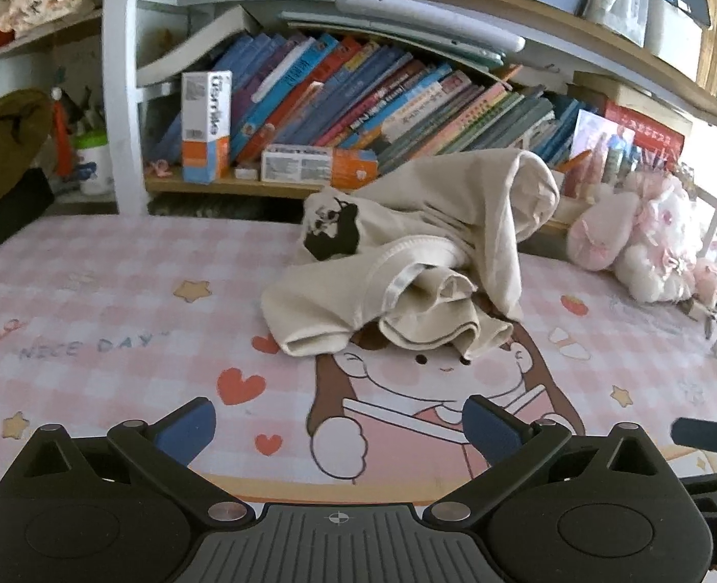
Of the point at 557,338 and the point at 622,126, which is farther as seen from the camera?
the point at 622,126

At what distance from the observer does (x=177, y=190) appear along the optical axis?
0.449 meters

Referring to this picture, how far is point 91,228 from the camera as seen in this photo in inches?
15.94

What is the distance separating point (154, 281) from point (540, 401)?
0.352 meters

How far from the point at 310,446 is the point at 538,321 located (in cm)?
25.4

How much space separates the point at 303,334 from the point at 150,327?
0.425ft

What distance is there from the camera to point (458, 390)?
0.859 ft

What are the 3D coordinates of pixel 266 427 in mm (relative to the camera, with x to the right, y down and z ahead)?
(-55, 83, 217)

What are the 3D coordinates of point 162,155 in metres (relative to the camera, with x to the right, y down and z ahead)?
(-0.280, -0.200, 0.476)

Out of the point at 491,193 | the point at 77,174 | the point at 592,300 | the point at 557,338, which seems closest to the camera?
the point at 491,193

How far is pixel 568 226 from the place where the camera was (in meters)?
0.482

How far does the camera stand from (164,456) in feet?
0.237

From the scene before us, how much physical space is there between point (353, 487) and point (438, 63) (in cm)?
47.8

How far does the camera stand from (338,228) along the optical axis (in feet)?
1.012

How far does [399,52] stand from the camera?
0.424m

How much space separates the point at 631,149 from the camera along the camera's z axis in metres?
0.455

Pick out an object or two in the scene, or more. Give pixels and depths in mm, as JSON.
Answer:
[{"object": "cream garment", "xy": [421, 257], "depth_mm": 275}, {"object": "pink checked desk mat", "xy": [110, 313], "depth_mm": 282}]

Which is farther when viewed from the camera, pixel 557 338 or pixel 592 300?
pixel 592 300
